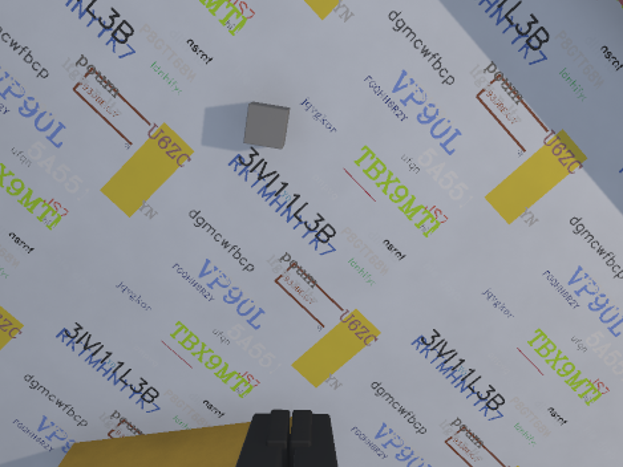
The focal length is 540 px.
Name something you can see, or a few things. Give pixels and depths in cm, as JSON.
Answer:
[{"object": "block", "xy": [266, 125], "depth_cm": 41.1}]

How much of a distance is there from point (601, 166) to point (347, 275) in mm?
232

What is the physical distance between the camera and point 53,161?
455mm

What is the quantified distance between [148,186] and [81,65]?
0.109m

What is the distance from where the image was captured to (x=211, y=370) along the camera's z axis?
51.0 centimetres

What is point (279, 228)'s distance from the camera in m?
0.468

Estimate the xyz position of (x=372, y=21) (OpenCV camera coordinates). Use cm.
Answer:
(4.8, -16.6, 41.6)

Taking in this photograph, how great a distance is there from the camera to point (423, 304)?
0.485 meters

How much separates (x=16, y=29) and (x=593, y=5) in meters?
0.453

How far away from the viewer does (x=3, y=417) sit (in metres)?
0.530

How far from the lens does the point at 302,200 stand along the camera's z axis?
460 mm

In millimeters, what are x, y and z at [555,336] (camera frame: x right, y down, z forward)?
(223, 94, 492)

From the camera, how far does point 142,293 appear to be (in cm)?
48.9

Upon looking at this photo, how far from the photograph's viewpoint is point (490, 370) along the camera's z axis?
50.4cm
